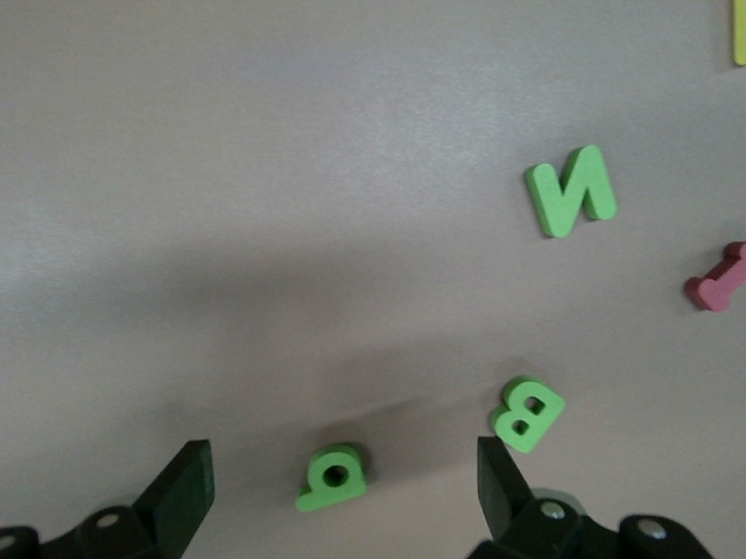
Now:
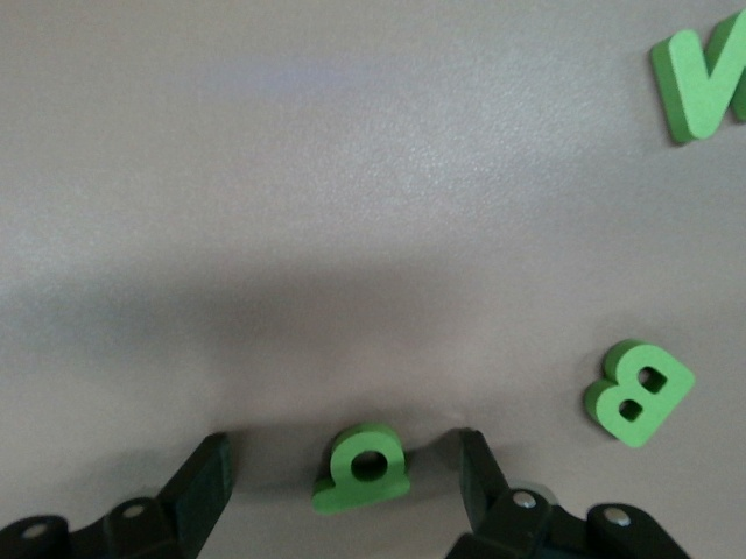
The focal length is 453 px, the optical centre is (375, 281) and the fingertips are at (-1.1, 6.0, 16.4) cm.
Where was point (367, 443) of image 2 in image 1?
[334, 460]
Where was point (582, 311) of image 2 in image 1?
[485, 357]
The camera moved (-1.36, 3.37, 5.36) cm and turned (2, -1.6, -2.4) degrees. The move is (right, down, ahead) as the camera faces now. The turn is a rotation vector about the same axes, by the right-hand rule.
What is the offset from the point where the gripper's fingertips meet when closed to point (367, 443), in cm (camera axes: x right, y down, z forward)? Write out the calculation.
Match in image 1: (334, 460)
Lens distortion: small
With the camera's turn undone = (334, 460) rotated by (-2, 1.6, 2.4) degrees = (338, 476)
Parallax in y = 476 - 443 = 33 px
Pixels from centre = 476 - 281 = 195 px
Depth = (focal length · move down - pixels from centre · move ahead) / parallax = (453 · 3.37 - 195 · 5.36) / 33 = (1526.61 - 1045.2) / 33 = 481.41 / 33 = 14.6 cm
Right of the camera = (x - centre x) · depth / focal length = (367 - 375) · 14.6 / 453 = -0.3 cm
Down from the camera = (y - centre y) · depth / focal length = (443 - 281) · 14.6 / 453 = 5.2 cm
From the fingertips = (right, down, depth) - fingertips = (-0.3, 5.2, 14.6) - (-1.1, 6.0, 16.4) = (0.8, -0.8, -1.8) cm
Between the fingers? yes
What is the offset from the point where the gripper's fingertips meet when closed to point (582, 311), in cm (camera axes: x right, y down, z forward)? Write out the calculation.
Match in image 1: (485, 357)
Lens distortion: small
With the camera's turn undone = (485, 357) rotated by (-2, 1.6, 2.4) degrees = (496, 379)
Parallax in x = 496 - 582 = -86 px
Pixels from centre = 496 - 375 = 121 px
Depth = (focal length · move right - pixels from centre · move ahead) / parallax = (453 · (-1.36) - 121 · 5.36) / (-86) = (-616.08 - 648.56) / (-86) = -1264.64 / (-86) = 14.7 cm
Right of the camera = (x - centre x) · depth / focal length = (582 - 375) · 14.7 / 453 = 6.7 cm
Down from the camera = (y - centre y) · depth / focal length = (311 - 281) · 14.7 / 453 = 1.0 cm
From the fingertips = (right, down, depth) - fingertips = (6.7, 1.0, 14.7) - (-1.1, 6.0, 16.4) = (7.8, -5.0, -1.7) cm
Between the fingers? no
